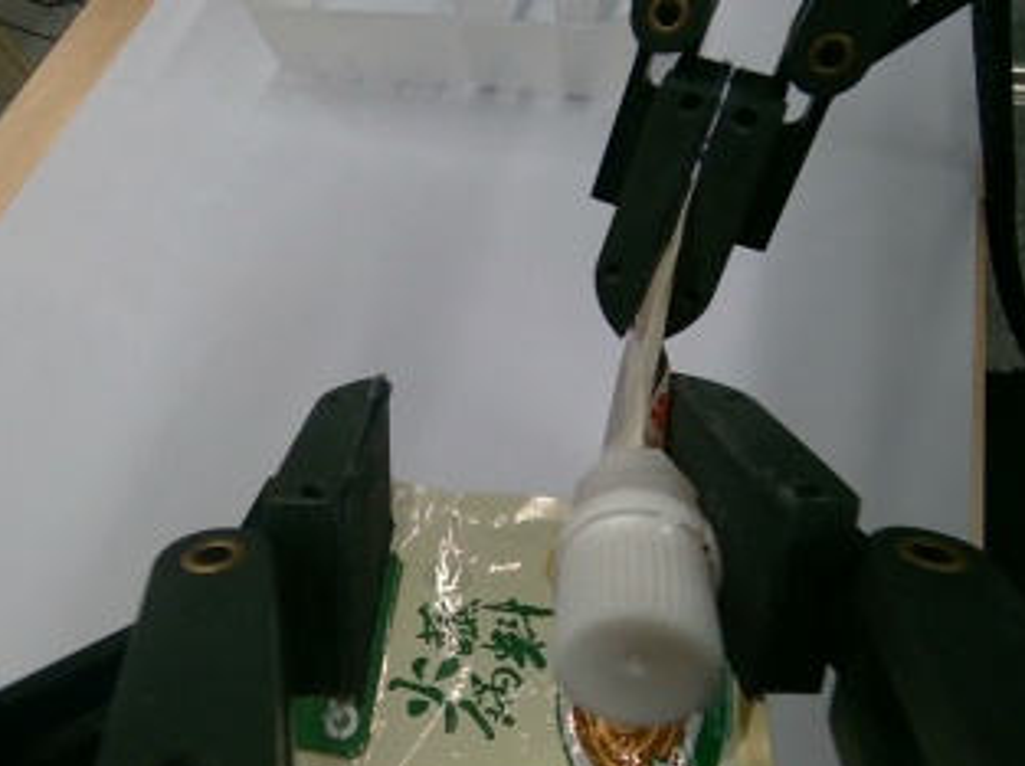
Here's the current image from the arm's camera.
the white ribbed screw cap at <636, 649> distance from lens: 8.5 centimetres
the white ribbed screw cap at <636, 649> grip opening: 1.7 centimetres
